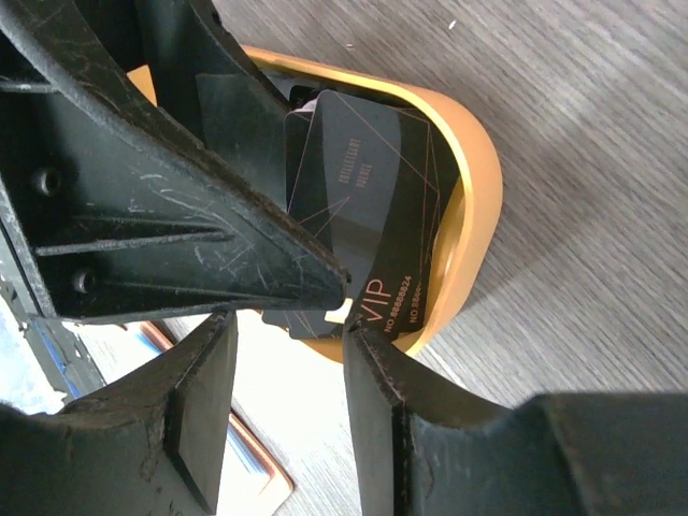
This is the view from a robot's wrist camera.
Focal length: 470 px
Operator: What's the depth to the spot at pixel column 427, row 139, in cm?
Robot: I'd say 15.5 centimeters.
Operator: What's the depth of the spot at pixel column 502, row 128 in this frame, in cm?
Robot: Its depth is about 16.6 centimeters.
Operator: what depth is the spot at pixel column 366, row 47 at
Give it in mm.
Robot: It's roughly 186 millimeters from the lens.
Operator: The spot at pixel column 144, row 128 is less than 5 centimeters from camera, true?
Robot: Nope.
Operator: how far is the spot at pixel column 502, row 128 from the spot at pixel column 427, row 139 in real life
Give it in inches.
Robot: The distance is about 1.2 inches.
